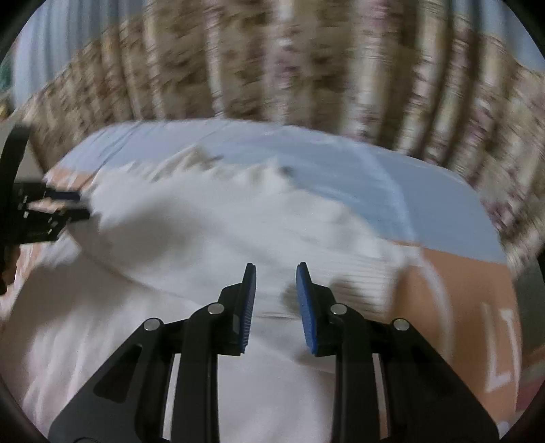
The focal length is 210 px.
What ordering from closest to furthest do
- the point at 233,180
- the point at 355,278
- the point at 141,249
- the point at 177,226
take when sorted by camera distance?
the point at 355,278, the point at 141,249, the point at 177,226, the point at 233,180

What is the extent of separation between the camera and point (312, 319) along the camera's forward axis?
0.076 metres

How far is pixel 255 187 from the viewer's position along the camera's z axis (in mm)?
258

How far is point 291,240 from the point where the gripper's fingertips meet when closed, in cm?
7.4

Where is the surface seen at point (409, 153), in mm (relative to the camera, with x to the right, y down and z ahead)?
(368, -172, 461)

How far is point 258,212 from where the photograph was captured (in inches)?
9.01

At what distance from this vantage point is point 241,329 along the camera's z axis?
0.072 metres

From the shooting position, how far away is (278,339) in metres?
0.136

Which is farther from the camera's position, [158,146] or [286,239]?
[158,146]

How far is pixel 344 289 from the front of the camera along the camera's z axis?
0.157 meters

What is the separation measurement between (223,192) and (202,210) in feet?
0.122

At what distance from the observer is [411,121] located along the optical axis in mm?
406

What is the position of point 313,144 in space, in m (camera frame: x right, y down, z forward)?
(0.071, -0.130, 0.353)

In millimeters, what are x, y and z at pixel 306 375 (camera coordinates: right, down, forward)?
(24, 109, 115)

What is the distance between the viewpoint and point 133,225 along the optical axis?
21.4 cm

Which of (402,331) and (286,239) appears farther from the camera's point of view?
(286,239)

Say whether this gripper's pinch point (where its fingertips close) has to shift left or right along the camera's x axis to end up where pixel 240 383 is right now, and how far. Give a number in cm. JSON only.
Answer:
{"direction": "left", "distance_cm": 2.4}

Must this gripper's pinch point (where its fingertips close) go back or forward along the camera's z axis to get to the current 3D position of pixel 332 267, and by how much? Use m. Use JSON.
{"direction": "forward", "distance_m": 0.045}

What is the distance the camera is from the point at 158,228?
8.35 inches

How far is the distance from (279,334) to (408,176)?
310 millimetres

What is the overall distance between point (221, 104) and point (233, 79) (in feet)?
0.295

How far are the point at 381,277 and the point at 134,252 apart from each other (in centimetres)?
24.2

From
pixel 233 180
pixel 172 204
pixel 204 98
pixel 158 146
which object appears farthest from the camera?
pixel 204 98

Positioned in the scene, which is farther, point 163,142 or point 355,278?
point 163,142

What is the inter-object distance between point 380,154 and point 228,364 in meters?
0.382

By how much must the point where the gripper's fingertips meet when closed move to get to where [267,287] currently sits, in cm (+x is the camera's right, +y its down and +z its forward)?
(-0.5, 2.1, 3.9)

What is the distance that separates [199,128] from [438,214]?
47.7 centimetres
